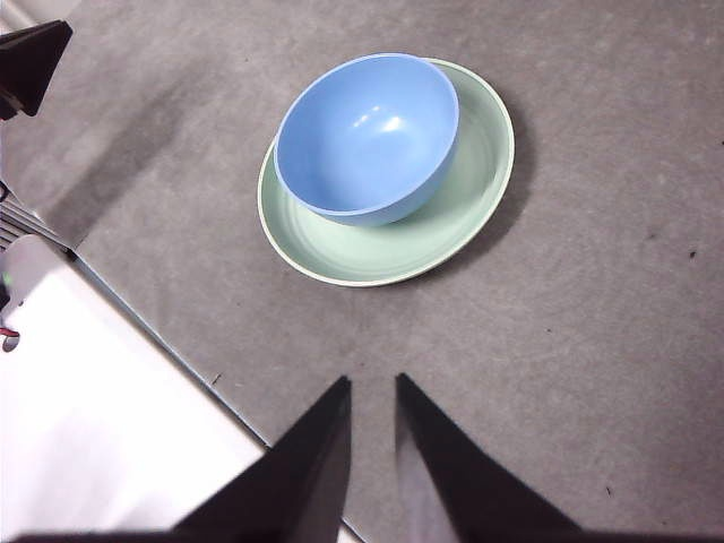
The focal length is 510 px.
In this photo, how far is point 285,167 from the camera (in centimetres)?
36.8

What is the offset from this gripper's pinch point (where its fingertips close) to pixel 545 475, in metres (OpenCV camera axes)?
(0.097, 0.086, 0.163)

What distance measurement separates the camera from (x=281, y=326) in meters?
0.381

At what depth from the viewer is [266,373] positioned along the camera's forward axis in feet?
1.207

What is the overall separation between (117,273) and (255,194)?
142 millimetres

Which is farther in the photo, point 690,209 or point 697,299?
point 690,209

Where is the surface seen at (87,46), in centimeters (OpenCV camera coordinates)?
(-34.6, -27.2, 62.4)

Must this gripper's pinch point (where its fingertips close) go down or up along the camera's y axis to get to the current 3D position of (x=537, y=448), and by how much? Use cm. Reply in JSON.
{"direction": "down", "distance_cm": 7.3}

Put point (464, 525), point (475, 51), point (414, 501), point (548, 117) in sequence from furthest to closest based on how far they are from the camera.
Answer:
point (475, 51)
point (548, 117)
point (414, 501)
point (464, 525)

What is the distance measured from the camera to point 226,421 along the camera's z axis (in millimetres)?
359

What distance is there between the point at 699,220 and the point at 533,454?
0.579 feet

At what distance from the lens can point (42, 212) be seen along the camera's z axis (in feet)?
1.708

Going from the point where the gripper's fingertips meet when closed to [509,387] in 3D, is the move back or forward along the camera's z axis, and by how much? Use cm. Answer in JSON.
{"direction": "forward", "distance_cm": 18.8}

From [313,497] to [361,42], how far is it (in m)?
0.468

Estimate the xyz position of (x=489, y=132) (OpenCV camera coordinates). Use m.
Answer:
(0.086, -0.100, 0.372)

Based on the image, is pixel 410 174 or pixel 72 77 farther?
pixel 72 77

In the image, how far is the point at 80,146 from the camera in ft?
1.791

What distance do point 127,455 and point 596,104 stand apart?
425 mm

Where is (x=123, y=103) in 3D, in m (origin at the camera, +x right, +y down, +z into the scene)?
(-0.266, -0.180, 0.553)

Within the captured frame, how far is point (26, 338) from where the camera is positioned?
17.72 inches

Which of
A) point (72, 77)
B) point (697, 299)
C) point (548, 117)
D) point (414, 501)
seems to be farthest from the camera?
point (72, 77)

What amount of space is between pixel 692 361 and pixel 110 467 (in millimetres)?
390

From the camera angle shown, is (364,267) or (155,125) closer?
(364,267)

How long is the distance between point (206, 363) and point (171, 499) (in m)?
0.094

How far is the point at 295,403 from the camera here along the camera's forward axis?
35.1 centimetres

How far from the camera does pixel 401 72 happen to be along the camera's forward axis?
377mm

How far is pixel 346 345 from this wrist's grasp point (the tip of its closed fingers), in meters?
0.236
